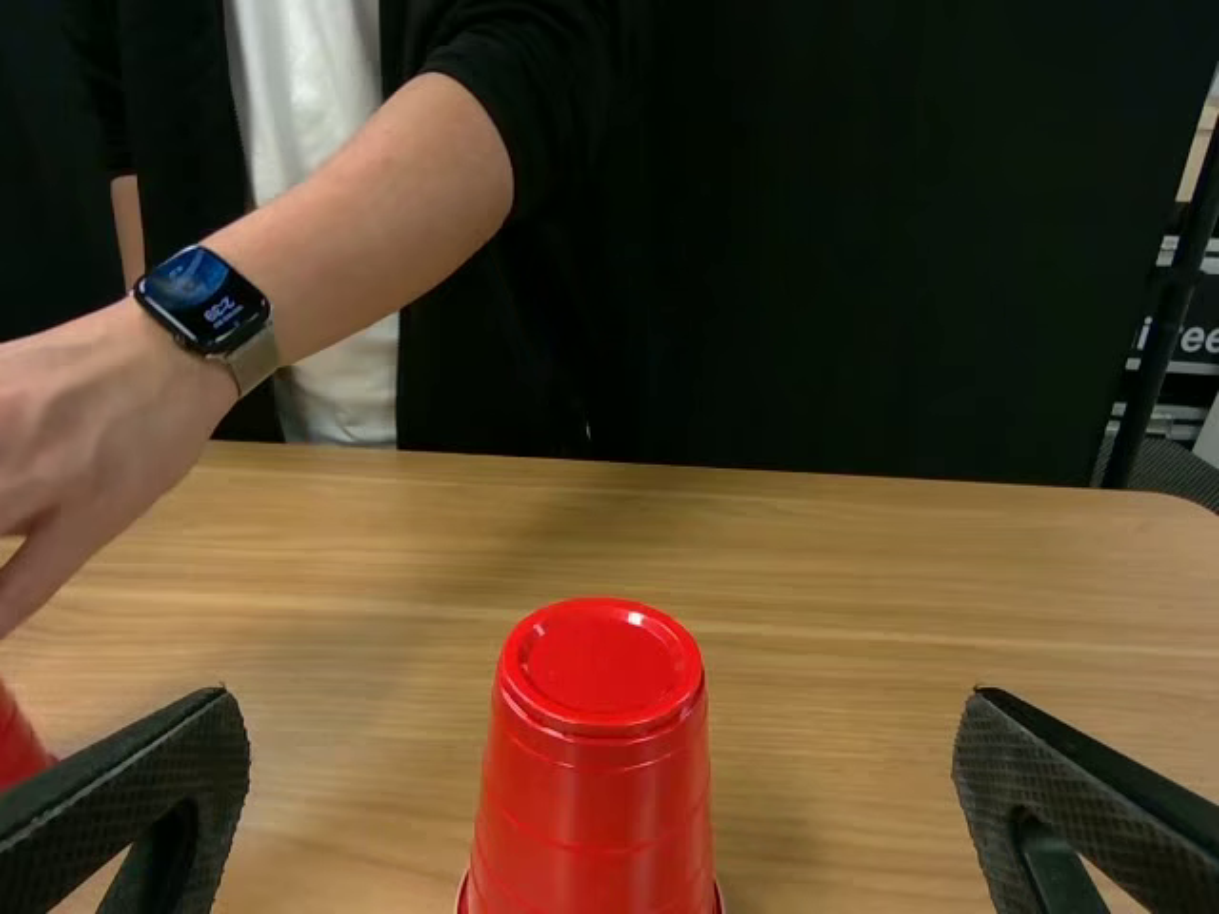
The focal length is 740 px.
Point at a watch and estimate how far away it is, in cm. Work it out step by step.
Position in the image: (214, 313)
Opposite edges: (183, 349), (251, 282)
Span in pixels = √((251 - 183)² + (349 - 282)²) = 95 px
Actual span ≈ 4.0 cm
Distance = focal length × actual span / span in pixels = 740 × 4.0 / 95 = 31.2 cm
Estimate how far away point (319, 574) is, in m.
0.469
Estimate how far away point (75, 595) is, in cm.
43.8
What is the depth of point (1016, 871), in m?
0.081
